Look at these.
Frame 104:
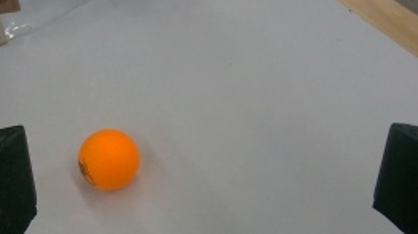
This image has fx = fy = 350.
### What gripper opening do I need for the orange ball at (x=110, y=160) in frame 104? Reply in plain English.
Side to side, the width of the orange ball at (x=110, y=160) in frame 104 is about 3.8 centimetres.

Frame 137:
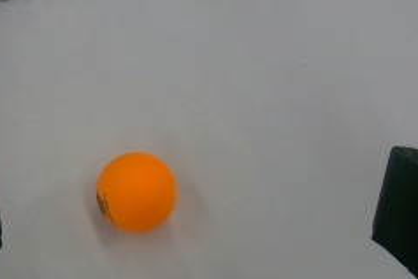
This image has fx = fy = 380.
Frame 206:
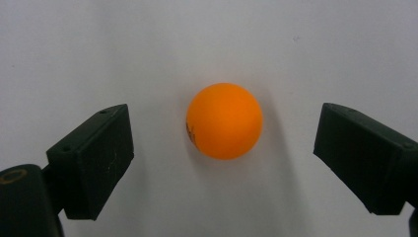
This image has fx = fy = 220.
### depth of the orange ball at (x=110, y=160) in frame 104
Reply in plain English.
The orange ball at (x=110, y=160) in frame 104 sits 21.5 centimetres from the camera.

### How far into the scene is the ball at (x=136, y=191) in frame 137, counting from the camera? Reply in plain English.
The distance between the lens and the ball at (x=136, y=191) in frame 137 is 17.6 centimetres.

